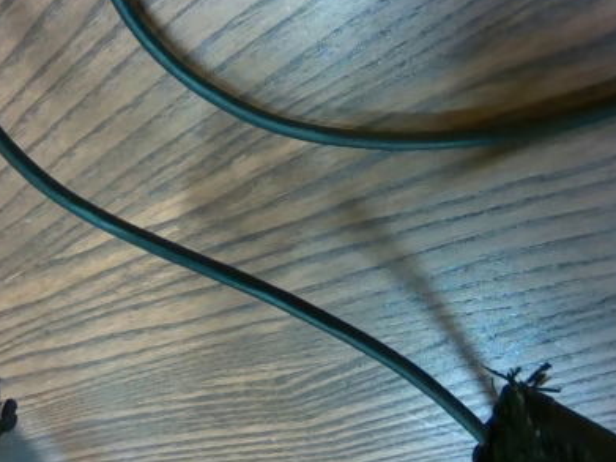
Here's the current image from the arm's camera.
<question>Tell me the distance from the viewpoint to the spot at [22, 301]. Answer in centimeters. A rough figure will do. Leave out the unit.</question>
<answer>20</answer>
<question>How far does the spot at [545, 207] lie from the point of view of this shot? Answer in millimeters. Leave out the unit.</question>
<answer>135</answer>
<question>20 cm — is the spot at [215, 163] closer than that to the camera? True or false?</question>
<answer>True.</answer>
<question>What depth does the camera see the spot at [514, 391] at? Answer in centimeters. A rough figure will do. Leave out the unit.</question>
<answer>9</answer>
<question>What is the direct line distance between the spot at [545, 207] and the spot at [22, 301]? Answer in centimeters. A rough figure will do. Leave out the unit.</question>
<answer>19</answer>
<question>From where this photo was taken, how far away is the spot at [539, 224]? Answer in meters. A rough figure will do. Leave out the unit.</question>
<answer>0.14</answer>
